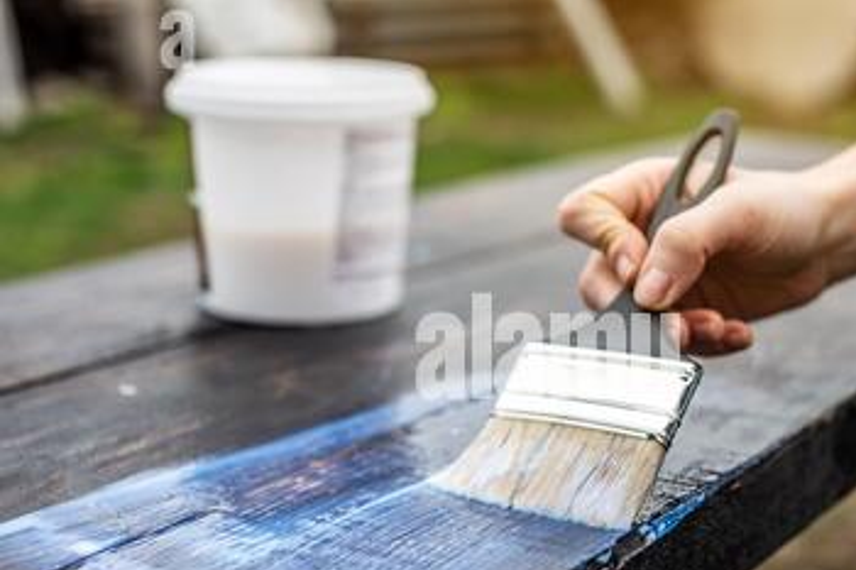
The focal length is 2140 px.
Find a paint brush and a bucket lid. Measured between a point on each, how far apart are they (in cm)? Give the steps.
Paint brush: pixel (595, 395), depth ~ 97.5 cm
Bucket lid: pixel (299, 89), depth ~ 122.8 cm
Offset in the image plane ~ 24.0 cm
Depth offset = 122.8 - 97.5 = 25.3 cm
Total distance = sqrt(offset in the image plane**2 + depth offset**2) = sqrt(24.0**2 + 25.3**2) = 34.9 cm
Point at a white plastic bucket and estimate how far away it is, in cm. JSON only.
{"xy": [302, 184], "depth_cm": 123.9}
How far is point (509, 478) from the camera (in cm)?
95.8
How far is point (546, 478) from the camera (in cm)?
95.4
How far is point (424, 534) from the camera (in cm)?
92.5
